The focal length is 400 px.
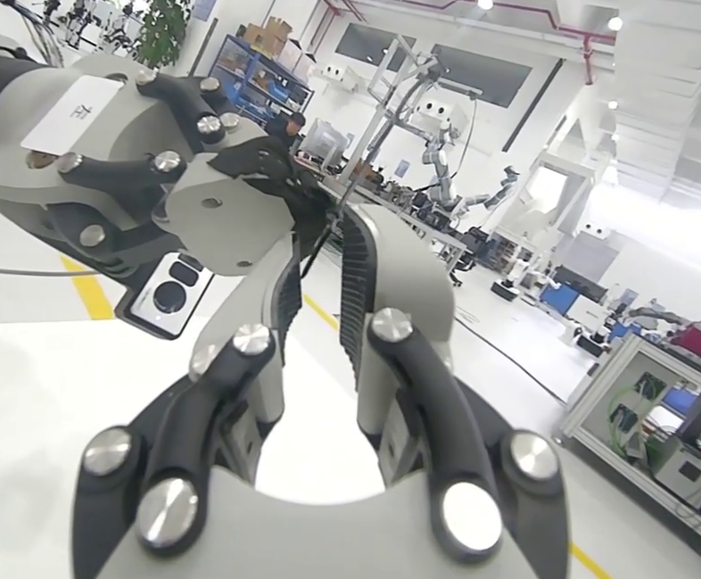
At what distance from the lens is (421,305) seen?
0.309 ft

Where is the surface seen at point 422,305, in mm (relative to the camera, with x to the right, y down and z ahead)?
(16, 3, 94)

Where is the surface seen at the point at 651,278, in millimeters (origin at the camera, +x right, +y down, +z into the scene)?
(4106, -218, 5807)

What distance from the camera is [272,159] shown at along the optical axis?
108 millimetres

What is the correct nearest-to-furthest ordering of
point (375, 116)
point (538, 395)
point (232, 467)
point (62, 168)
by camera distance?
point (232, 467), point (62, 168), point (538, 395), point (375, 116)

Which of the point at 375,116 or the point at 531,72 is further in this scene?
the point at 531,72

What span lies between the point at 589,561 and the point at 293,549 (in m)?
2.475

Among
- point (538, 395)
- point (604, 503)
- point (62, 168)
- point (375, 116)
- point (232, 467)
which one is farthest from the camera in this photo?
point (375, 116)

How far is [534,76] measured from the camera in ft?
19.375

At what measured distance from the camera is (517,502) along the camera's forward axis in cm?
6.9

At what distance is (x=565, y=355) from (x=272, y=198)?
602.4 centimetres

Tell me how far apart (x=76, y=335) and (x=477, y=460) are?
500mm

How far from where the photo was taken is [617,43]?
4.735 meters

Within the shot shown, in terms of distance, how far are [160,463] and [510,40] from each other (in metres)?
7.537

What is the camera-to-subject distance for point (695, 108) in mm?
5088

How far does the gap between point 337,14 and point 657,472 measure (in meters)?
7.575

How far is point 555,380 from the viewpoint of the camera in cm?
448.3

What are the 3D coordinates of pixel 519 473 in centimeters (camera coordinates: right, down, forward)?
(2.7, 2.9, 7.1)

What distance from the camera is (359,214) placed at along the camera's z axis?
107 mm

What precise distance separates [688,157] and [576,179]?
1.738 m

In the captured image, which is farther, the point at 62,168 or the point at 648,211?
the point at 648,211

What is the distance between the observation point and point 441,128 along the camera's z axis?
4.033 meters
